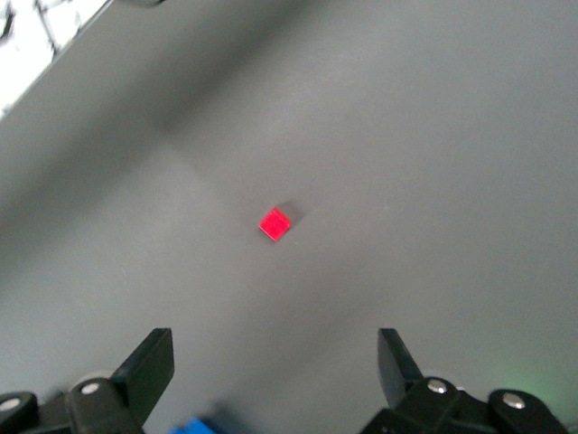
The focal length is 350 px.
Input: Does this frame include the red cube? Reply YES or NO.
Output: YES
